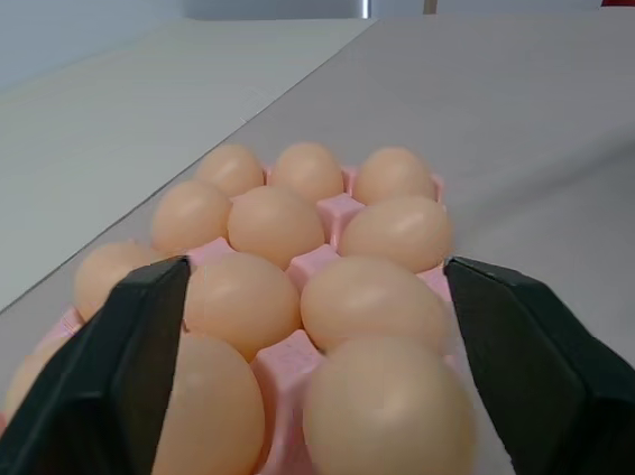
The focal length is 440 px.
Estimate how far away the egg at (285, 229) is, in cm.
17.7
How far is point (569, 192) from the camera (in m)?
0.241
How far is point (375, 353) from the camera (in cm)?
11.2
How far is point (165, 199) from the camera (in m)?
0.195
